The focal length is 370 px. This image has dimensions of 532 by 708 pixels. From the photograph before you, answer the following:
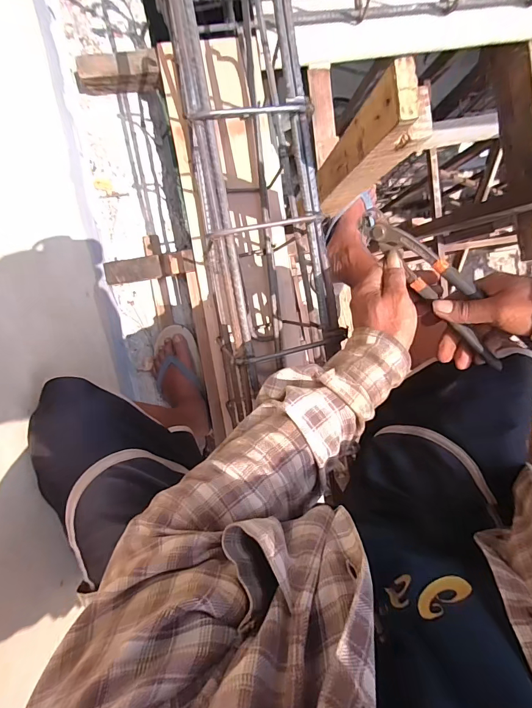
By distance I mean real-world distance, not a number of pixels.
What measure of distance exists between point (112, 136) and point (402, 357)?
2.610 feet

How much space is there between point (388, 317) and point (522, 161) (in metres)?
0.857

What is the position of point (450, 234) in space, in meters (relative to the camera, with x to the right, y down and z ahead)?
(0.917, -0.593, 1.831)

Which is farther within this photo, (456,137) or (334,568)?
(456,137)

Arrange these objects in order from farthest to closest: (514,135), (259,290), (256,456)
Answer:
(514,135) → (259,290) → (256,456)

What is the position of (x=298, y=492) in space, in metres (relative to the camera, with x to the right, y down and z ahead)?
(0.029, 0.121, 0.323)

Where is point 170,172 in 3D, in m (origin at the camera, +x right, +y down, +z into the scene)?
(-0.230, -0.438, 0.886)

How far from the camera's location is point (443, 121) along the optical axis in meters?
1.708

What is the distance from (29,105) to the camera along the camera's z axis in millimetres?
551

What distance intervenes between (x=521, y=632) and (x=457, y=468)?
0.230 metres

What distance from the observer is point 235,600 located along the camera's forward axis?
0.735 feet

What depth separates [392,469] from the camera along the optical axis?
1.472 ft

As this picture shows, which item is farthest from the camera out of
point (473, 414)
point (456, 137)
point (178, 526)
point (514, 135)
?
point (456, 137)

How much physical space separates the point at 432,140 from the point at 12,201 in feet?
6.437

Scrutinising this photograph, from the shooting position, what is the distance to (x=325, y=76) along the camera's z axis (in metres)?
0.782

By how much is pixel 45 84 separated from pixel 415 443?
0.809m

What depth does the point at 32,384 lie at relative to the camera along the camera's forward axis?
449mm

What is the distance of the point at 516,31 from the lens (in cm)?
82.5

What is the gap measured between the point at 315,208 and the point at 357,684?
451mm

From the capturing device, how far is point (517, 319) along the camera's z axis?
0.346 metres

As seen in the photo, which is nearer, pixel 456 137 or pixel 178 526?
pixel 178 526

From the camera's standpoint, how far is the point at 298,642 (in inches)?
7.44

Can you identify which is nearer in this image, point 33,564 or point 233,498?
point 233,498
